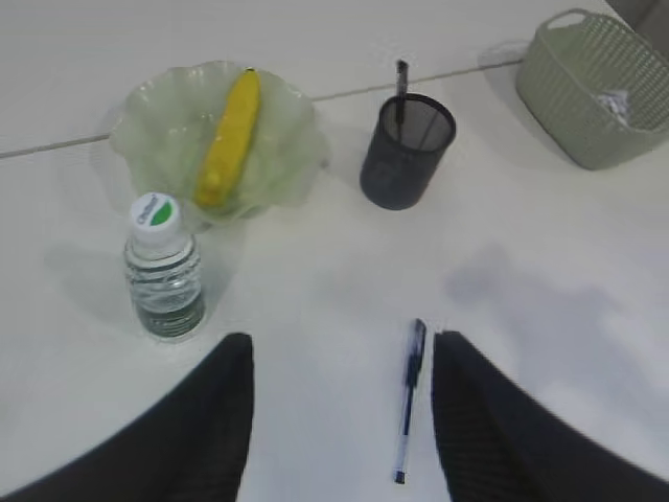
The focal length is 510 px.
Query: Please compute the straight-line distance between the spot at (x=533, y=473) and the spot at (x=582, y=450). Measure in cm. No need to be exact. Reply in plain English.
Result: A string stretched from the spot at (x=533, y=473) to the spot at (x=582, y=450) would measure 1 cm.
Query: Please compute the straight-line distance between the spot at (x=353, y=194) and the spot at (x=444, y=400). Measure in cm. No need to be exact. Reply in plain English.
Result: A string stretched from the spot at (x=353, y=194) to the spot at (x=444, y=400) would measure 49 cm.
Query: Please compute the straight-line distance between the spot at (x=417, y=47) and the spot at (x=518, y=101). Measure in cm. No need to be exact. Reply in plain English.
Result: A string stretched from the spot at (x=417, y=47) to the spot at (x=518, y=101) would measure 16 cm.
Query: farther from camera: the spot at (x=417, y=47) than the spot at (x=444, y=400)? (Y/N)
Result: Y
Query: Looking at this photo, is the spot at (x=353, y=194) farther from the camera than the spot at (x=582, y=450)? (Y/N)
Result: Y
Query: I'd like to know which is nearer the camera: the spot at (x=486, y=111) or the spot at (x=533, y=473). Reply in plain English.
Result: In the comparison between the spot at (x=486, y=111) and the spot at (x=533, y=473), the closer to the camera is the spot at (x=533, y=473).
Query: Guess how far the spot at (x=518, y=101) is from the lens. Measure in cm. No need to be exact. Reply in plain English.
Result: The distance from the camera to the spot at (x=518, y=101) is 72 cm.
